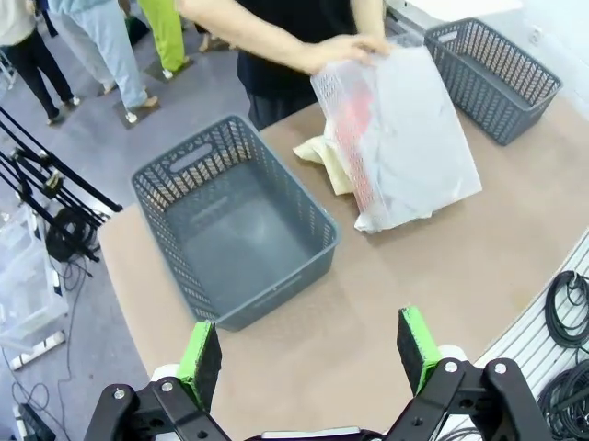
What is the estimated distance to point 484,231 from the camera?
0.533 m

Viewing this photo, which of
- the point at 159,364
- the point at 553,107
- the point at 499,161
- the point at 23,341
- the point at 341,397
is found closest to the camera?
the point at 341,397

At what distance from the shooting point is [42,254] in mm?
1476

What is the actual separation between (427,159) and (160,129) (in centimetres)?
187.3

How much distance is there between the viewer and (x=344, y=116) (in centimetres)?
48.4

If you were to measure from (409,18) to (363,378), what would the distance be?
1178 millimetres

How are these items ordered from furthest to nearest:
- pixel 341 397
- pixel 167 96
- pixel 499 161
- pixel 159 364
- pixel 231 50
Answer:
pixel 231 50
pixel 167 96
pixel 499 161
pixel 159 364
pixel 341 397

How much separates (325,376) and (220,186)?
390mm

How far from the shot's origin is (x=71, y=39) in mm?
1747

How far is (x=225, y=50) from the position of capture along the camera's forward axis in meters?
2.276

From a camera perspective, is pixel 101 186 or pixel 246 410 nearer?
pixel 246 410

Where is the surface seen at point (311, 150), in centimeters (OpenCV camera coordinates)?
(3.5, -13.1, 60.5)

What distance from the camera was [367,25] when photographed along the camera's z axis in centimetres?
62.8

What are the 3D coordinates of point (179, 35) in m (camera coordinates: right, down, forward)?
(-0.812, -1.332, 2.030)

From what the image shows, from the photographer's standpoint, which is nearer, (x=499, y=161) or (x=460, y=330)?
(x=460, y=330)

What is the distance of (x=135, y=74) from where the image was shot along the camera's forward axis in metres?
1.783

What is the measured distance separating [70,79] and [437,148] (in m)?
3.317

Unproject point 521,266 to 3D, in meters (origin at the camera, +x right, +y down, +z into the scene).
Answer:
(0.410, 0.082, 0.494)

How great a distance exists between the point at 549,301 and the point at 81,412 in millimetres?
1890

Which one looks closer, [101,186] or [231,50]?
[101,186]

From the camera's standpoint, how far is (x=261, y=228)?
578mm

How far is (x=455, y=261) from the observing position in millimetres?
516

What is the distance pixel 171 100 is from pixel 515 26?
227.2 centimetres
